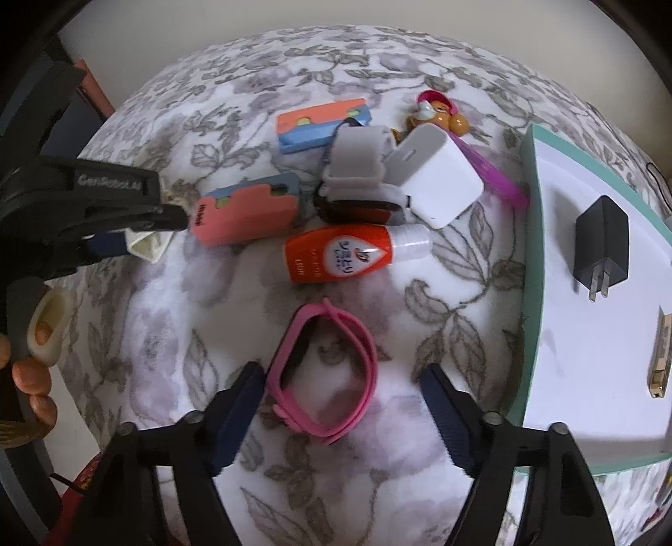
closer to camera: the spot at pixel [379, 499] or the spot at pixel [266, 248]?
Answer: spot at pixel [379, 499]
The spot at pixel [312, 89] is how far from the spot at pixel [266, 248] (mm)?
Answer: 185
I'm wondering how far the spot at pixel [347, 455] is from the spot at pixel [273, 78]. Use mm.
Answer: 359
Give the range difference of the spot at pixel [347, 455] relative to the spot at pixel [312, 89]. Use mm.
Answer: -86
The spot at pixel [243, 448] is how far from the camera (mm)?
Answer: 115
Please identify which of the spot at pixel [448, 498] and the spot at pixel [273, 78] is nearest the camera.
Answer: spot at pixel [448, 498]
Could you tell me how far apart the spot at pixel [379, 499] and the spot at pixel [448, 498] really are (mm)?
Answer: 37
